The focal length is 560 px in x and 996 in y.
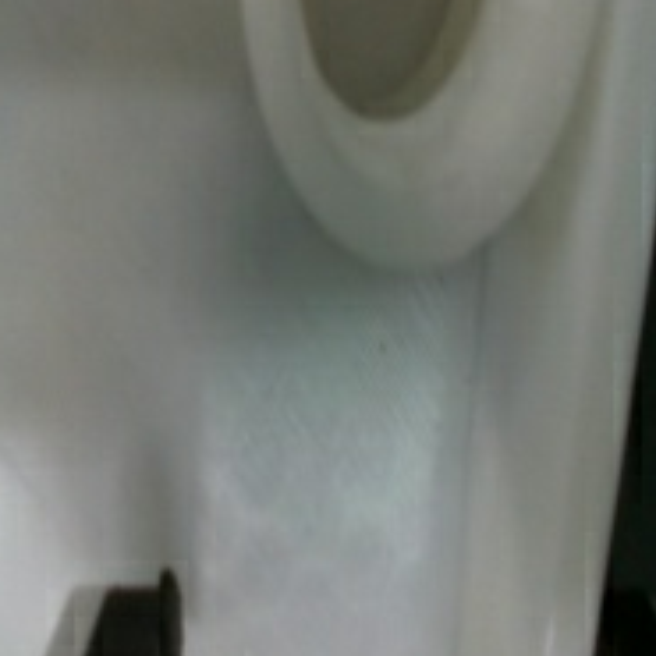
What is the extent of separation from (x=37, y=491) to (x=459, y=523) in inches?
2.76

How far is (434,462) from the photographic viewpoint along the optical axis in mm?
97

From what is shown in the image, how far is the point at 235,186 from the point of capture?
0.273 ft

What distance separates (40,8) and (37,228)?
0.68 inches

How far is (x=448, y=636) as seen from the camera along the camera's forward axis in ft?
0.344

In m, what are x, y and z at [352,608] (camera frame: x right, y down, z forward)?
(0.004, 0.028, 0.101)

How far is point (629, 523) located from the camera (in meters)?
0.094

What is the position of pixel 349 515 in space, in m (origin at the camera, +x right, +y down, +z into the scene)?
(0.004, 0.018, 0.097)

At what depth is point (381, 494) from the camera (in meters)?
0.097

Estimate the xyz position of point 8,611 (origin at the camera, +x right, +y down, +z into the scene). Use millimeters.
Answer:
(-52, 26, 93)

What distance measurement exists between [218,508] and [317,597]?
0.020m

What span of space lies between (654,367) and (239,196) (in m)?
0.067

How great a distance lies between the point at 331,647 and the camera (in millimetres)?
102

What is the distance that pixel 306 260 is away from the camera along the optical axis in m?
0.087

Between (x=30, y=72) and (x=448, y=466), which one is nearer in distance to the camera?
(x=30, y=72)

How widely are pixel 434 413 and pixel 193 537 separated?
0.139 feet

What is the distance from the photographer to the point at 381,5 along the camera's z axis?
0.262 ft

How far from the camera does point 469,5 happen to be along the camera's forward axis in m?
0.080
